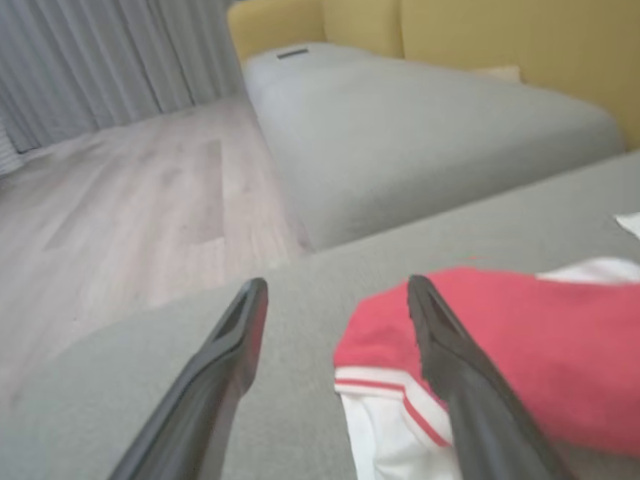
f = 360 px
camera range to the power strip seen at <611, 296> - No power strip in view.
point <252, 416> / the cuff seen at <372, 382> distance - 8.1 centimeters.
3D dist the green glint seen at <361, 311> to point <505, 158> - Not visible.
red cloth position in the image - <599, 358>
